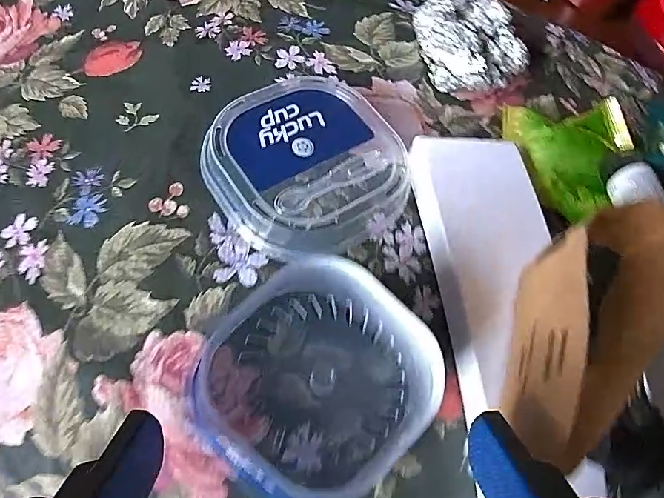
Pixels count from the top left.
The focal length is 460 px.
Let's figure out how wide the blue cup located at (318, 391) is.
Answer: Roughly 7.7 cm
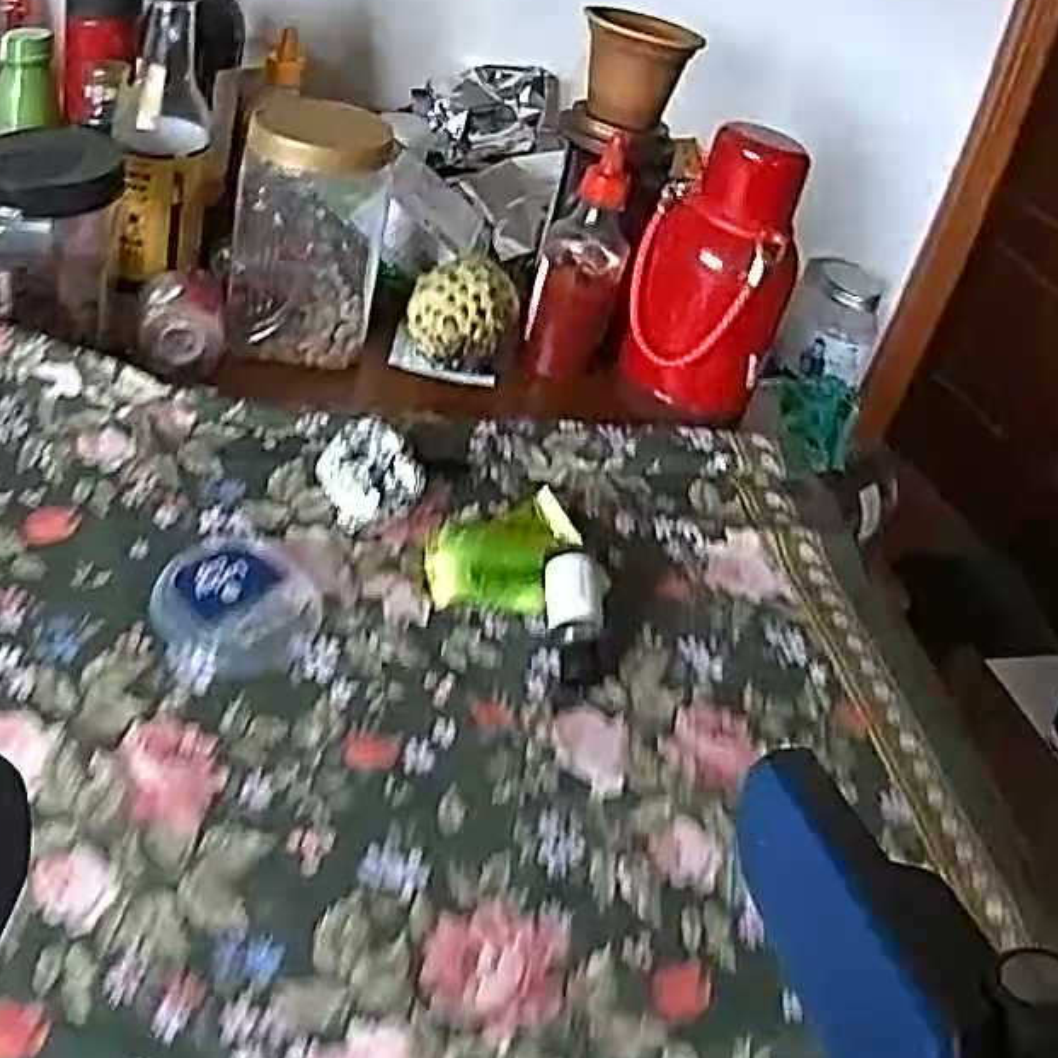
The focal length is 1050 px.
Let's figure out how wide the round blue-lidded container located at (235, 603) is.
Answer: Roughly 7.8 cm
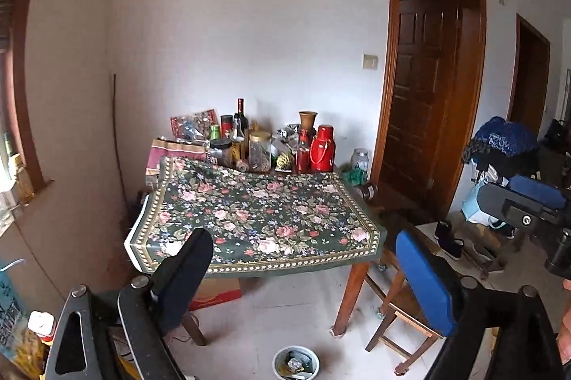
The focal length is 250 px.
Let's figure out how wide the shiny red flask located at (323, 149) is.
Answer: Roughly 10.4 cm
